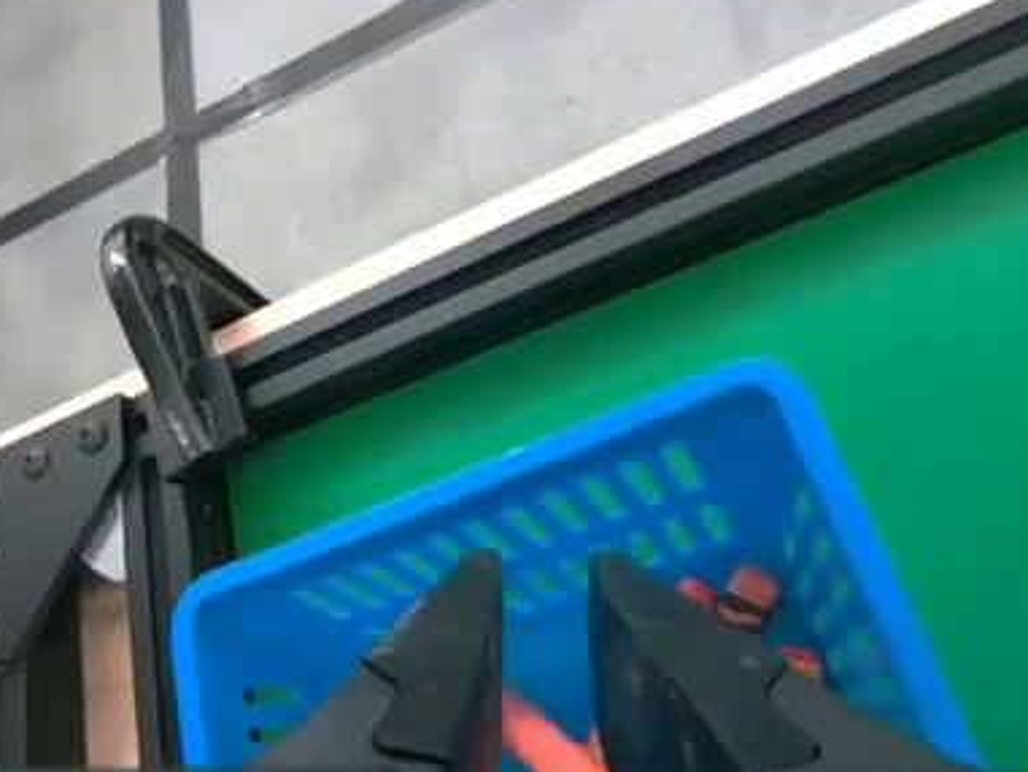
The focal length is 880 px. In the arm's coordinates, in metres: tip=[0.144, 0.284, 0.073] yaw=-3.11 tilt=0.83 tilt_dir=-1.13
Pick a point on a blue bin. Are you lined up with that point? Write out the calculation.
Blue bin: at (675, 487)
Where the gripper would land if lowered straight down: (669, 668)
Error right in the image ≈ 0.011 m
Error up in the image ≈ 0.025 m
Image right, in the arm's axes = (cos(yaw), sin(yaw)) = (cos(-3.11), sin(-3.11)) = (-1.000, -0.032)
Image up, in the arm's axes = (-sin(yaw), cos(yaw)) = (0.032, -1.000)
Move = error right * image right + error up * image up = 0.011 * (-1.000, -0.032) + 0.025 * (0.032, -1.000) = (-0.010, -0.025) m
Goal = tip + move = (0.144, 0.284) + (-0.010, -0.025) = (0.134, 0.259) m
Distance to move = sqrt((-0.010)^2 + (-0.025)^2) = 0.027 m
Lined up (within 0.02 m)? 0.027 >= 0.02, so no
